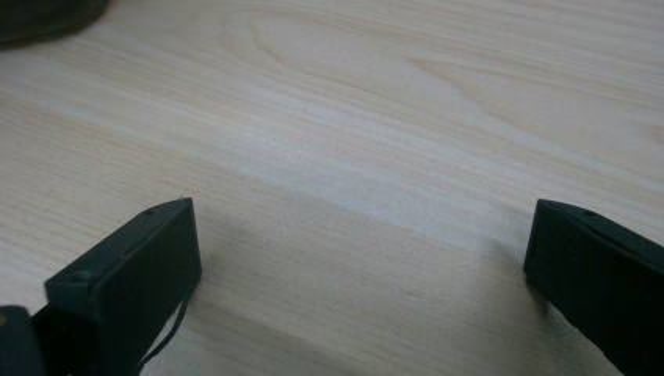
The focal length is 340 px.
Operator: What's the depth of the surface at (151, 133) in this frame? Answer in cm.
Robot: The z-distance from the camera to the surface at (151, 133) is 12.0 centimeters.
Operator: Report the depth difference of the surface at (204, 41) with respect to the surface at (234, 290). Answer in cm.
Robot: The range offset of the surface at (204, 41) beyond the surface at (234, 290) is 4.7 centimeters.
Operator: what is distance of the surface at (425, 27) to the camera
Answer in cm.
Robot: In this image, the depth of the surface at (425, 27) is roughly 14.5 centimeters.
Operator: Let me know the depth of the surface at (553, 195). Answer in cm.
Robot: In camera coordinates, the surface at (553, 195) has a depth of 10.8 centimeters.
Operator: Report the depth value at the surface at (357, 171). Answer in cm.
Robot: The photo places the surface at (357, 171) at a depth of 11.2 centimeters.
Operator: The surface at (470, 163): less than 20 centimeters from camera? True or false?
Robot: True
